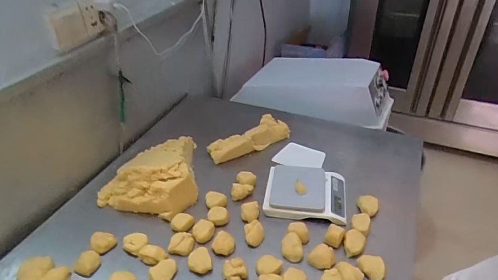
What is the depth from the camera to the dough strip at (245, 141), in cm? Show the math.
Opposite edges: (211, 158), (285, 122)
Actual size across the view: about 23.2 cm
Size in pixels = sqrt((285 - 211)^2 + (158 - 122)^2) = 82 px
Focal length: about 350 px
Distance from the camera = focal length * actual size / size in pixels = 350 * 23.2 / 82 = 99.0 cm
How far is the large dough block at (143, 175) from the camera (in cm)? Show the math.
Opposite edges: (97, 193), (198, 192)
Actual size across the view: about 25.3 cm
Size in pixels = sqrt((198 - 97)^2 + (193 - 192)^2) = 101 px
Distance from the camera = focal length * actual size / size in pixels = 350 * 25.3 / 101 = 87.7 cm
